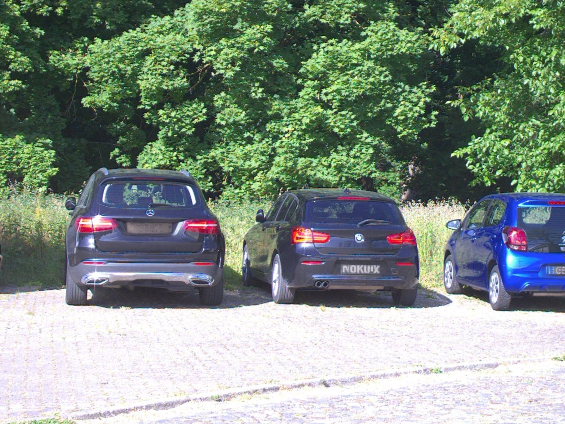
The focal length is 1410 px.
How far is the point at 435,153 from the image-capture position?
3681cm

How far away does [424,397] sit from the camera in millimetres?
10456

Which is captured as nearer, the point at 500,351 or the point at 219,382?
the point at 219,382

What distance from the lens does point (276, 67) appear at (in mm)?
29378

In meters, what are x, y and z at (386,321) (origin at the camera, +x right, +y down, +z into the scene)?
(1.17, 1.22, 15.78)

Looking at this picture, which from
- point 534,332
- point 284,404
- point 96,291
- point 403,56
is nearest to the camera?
point 284,404

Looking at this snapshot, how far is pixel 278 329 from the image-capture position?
583 inches

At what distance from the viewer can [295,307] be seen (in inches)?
662

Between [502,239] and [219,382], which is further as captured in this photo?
[502,239]

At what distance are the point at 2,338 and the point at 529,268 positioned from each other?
6645mm

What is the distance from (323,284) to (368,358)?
422 centimetres

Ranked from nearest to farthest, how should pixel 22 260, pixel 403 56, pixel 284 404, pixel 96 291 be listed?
pixel 284 404
pixel 96 291
pixel 22 260
pixel 403 56

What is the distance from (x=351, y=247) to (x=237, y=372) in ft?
17.9

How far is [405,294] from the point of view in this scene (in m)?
17.7

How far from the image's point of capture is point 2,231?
64.9ft

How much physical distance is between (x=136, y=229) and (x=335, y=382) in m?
5.35

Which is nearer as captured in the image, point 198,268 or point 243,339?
point 243,339

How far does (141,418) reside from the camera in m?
9.49

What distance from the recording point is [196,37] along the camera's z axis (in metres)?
30.2

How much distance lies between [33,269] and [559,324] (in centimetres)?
808

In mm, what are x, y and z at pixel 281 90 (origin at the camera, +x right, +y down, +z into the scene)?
(-11, -2971, 34492)

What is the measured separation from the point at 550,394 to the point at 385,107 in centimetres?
1907

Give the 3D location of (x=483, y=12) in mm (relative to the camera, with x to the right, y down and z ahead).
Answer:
(4797, -4711, 33515)
